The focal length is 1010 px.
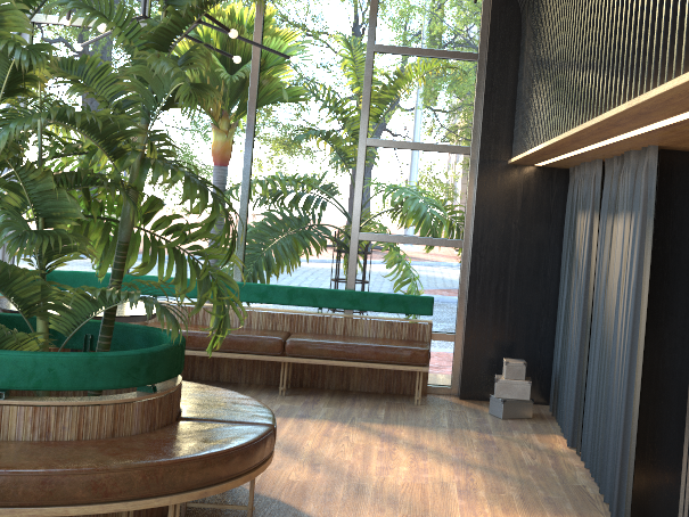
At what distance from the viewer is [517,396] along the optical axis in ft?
25.9

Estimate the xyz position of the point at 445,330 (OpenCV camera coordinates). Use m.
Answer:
(0.88, 0.63, 8.80)

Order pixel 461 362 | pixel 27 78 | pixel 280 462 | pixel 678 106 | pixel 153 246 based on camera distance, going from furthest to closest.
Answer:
pixel 461 362 → pixel 280 462 → pixel 153 246 → pixel 27 78 → pixel 678 106

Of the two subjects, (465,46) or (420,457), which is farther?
(465,46)

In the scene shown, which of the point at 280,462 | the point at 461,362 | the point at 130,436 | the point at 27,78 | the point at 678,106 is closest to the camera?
the point at 678,106

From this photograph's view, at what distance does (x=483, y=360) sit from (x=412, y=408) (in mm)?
834

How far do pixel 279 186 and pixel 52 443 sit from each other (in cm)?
454

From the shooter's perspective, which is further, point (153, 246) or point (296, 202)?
point (296, 202)

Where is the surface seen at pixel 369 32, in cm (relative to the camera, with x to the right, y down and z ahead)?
(21, -194, 865)

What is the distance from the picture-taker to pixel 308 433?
706 centimetres

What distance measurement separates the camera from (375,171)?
877 cm

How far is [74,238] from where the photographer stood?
16.2ft

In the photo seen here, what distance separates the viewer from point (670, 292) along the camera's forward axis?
538 cm

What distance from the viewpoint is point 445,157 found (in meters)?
8.72

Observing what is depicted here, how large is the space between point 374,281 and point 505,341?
1243mm

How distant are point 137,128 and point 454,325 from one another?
436 centimetres

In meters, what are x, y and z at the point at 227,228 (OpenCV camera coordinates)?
(-0.59, -0.16, 5.28)

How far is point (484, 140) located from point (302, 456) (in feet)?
10.9

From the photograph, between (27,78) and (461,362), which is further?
(461,362)

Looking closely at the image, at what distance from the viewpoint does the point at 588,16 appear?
192 inches

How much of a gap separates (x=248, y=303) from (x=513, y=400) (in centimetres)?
247

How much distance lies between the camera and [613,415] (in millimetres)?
5671

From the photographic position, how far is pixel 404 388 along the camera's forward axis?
8.67 m
